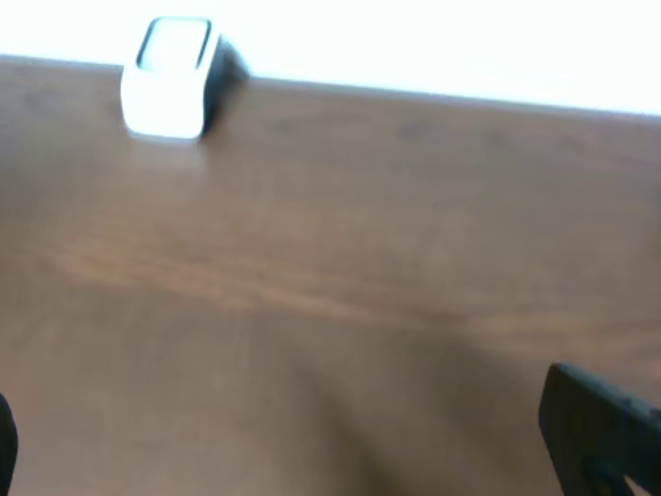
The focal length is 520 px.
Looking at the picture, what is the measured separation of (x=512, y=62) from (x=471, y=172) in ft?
0.523

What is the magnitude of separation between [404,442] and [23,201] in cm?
39.2

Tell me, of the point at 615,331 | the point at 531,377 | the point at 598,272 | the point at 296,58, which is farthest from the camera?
the point at 296,58

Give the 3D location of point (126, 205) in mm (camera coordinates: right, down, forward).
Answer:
(-190, -39, 458)

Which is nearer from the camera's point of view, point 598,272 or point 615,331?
point 615,331

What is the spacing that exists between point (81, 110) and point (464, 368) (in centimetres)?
49.2

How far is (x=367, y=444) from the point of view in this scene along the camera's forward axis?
0.326 metres

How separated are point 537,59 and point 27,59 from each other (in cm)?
63.9

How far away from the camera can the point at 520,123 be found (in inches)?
23.54

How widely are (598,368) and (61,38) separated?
69.2cm

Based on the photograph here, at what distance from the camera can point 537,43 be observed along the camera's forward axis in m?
0.577

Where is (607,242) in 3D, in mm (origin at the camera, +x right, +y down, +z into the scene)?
(233, -5, 472)

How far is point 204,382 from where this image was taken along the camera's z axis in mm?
343

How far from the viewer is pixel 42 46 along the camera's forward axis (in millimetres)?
642

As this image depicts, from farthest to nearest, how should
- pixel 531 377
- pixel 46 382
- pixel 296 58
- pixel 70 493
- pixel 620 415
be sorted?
pixel 296 58
pixel 531 377
pixel 46 382
pixel 70 493
pixel 620 415

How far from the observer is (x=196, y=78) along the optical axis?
19.80 inches

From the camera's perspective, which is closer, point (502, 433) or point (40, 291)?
point (502, 433)

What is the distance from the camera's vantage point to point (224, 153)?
0.524 m

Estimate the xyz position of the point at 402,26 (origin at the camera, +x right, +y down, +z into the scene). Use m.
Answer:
(0.078, -0.245, 0.578)

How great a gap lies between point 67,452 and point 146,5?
0.512 m

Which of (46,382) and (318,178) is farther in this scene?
(318,178)

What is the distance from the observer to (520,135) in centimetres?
58.0

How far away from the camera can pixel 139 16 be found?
1.968ft
